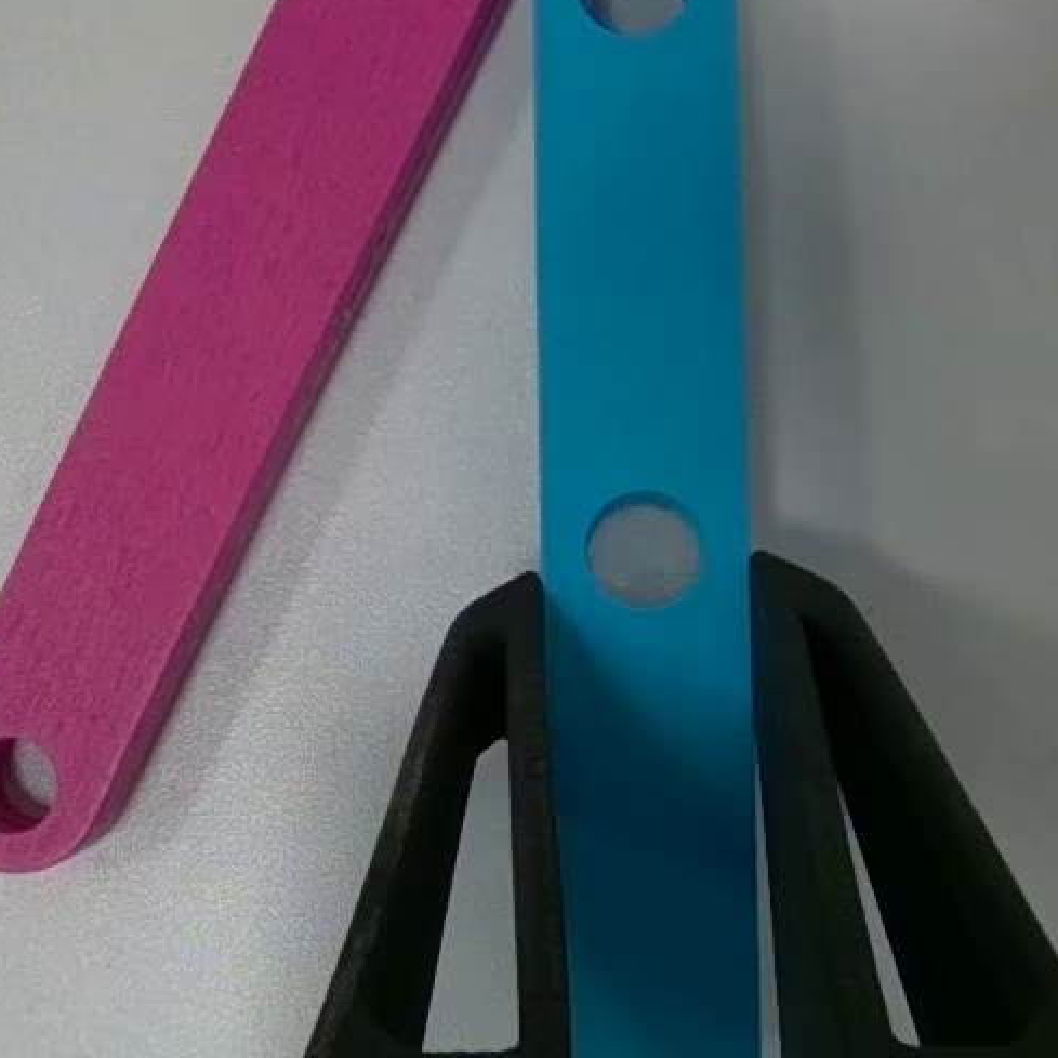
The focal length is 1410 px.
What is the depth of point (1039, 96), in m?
0.131
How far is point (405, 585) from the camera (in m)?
0.136
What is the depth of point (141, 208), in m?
0.137
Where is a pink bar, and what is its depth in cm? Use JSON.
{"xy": [386, 14], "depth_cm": 12.8}
